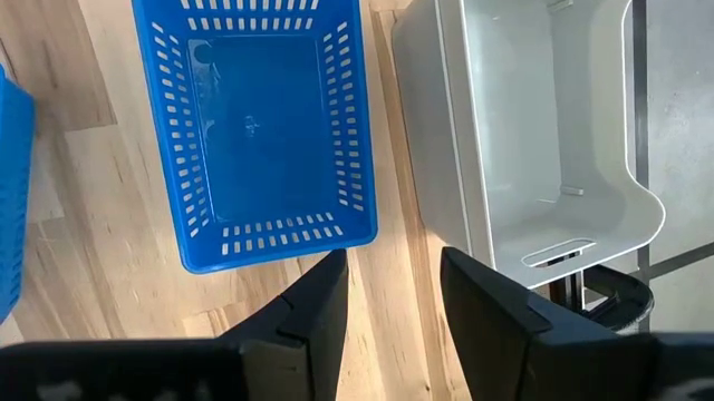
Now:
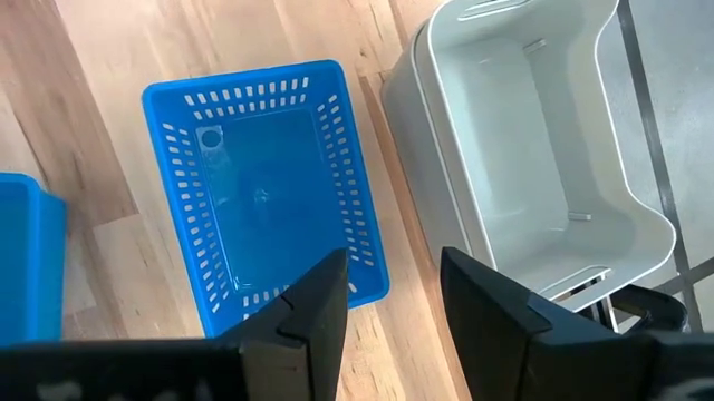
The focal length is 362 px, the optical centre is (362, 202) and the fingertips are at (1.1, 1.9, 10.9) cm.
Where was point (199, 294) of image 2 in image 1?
[178, 219]
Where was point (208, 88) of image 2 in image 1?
out of view
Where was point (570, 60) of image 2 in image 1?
[594, 26]
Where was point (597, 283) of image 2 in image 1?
[575, 257]
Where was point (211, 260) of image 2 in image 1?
[193, 184]
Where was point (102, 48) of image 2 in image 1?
out of view
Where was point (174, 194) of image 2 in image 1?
[160, 106]
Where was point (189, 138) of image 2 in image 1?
[180, 48]
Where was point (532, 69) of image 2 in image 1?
[552, 30]
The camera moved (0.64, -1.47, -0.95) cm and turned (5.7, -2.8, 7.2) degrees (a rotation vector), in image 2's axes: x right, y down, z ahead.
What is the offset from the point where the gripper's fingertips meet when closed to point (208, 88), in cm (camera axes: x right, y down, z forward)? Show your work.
Match in image 1: out of view, so can't triangulate
Depth by eye ≈ 20.6 cm
Right of the camera = (x − centre x) × depth / focal length = (208 − 362) × 20.6 / 362 = -8.8 cm
Down from the camera = (y − centre y) × depth / focal length = (88 − 202) × 20.6 / 362 = -6.5 cm
Offset = (right, down, depth) − fingertips = (-8.8, -6.5, 20.6) − (1.1, 1.9, 10.9) = (-9.9, -8.4, 9.7) cm
Would closing now pinch that exact spot? no
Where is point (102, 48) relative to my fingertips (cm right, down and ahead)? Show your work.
Match in image 1: out of view, so can't triangulate
Depth by eye ≈ 23.7 cm
Right of the camera ≈ -17.3 cm
Down from the camera ≈ -10.2 cm
Offset = (right, down, depth) − fingertips = (-17.3, -10.2, 23.7) − (1.1, 1.9, 10.9) = (-18.4, -12.1, 12.8) cm
Would closing now pinch that exact spot? no
